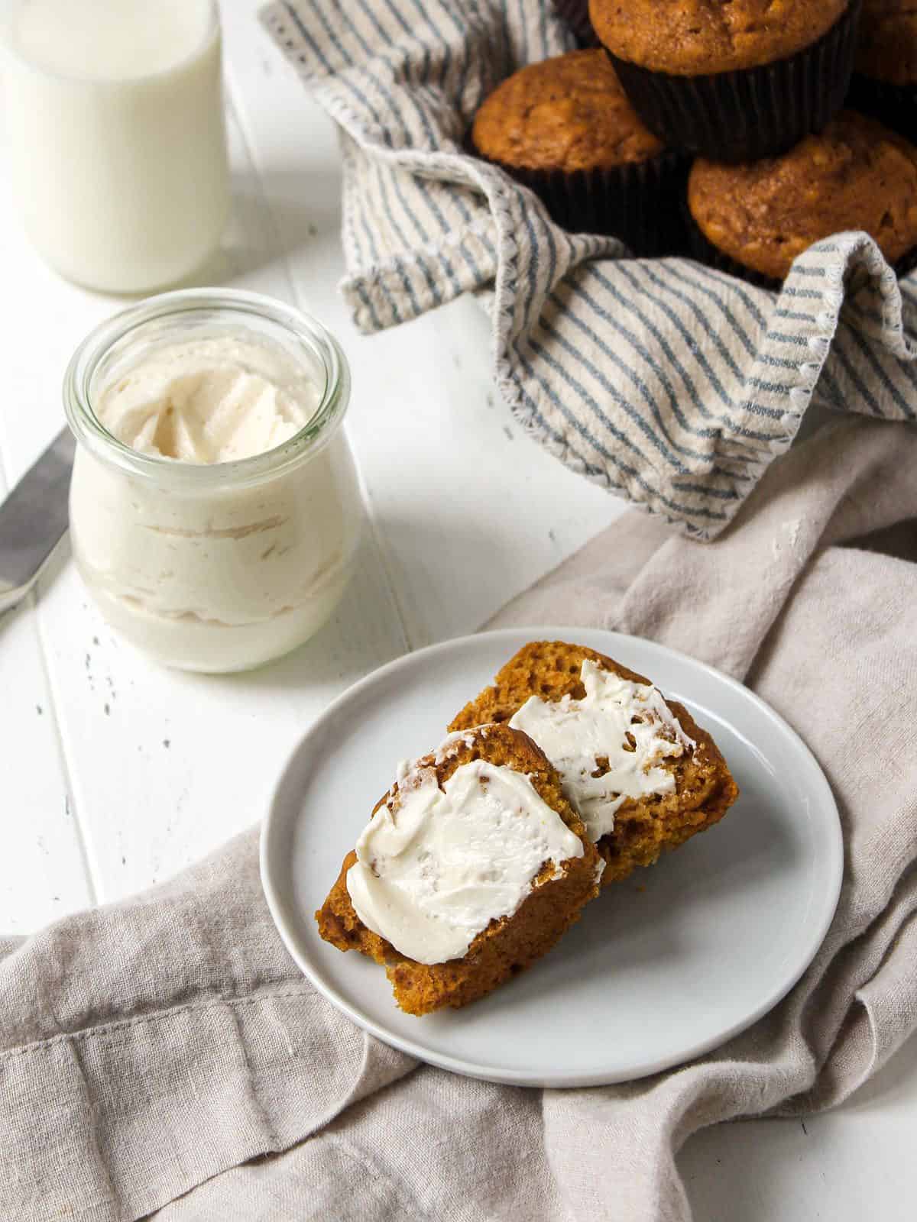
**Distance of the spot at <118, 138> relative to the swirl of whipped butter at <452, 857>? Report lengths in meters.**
0.260 m

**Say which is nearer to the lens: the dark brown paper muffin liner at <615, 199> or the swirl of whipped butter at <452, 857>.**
the swirl of whipped butter

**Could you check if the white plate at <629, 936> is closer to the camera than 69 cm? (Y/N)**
Y

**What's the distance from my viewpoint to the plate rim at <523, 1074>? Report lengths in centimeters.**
50.1 cm

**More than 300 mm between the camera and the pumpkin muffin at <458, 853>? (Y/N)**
Y

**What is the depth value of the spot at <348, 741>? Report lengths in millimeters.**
565 mm

